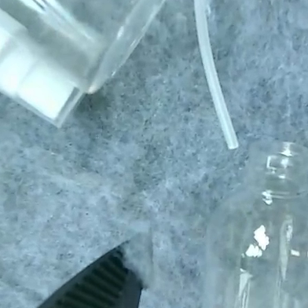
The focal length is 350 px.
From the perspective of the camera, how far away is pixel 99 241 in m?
0.124

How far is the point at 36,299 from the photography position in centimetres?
13.9

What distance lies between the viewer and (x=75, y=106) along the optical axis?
0.334 feet

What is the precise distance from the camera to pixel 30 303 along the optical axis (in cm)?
14.0
